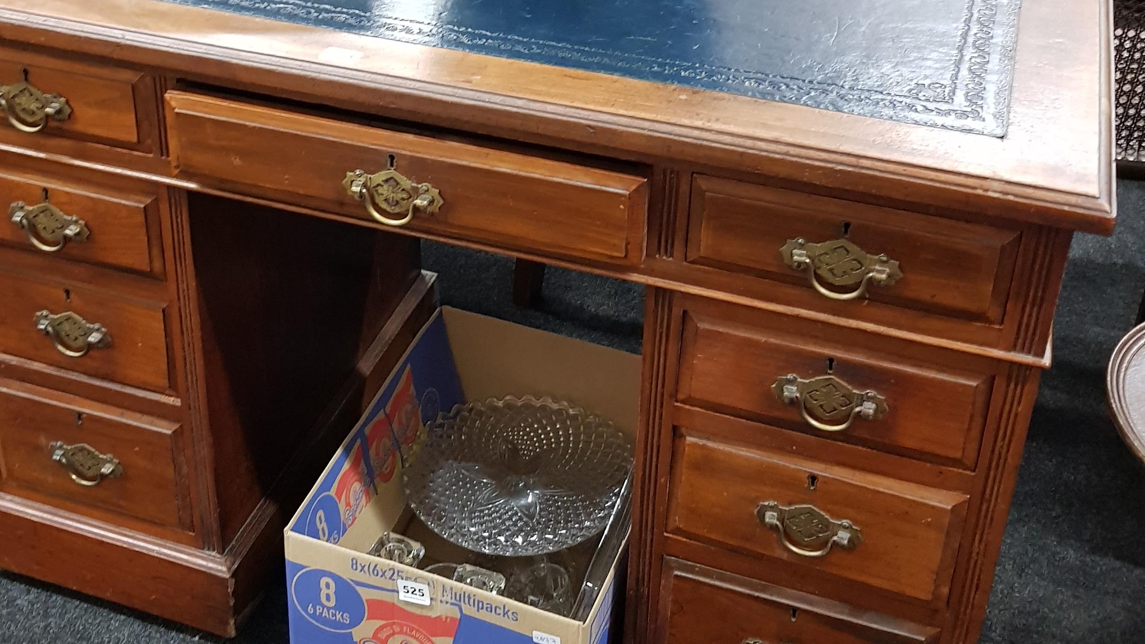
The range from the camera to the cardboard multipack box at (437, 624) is 6.1 ft.
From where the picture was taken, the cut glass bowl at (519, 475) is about 7.1 ft away.
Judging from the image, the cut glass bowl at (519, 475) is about 0.8 ft long.
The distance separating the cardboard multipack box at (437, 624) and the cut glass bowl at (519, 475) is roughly 1.1 ft.
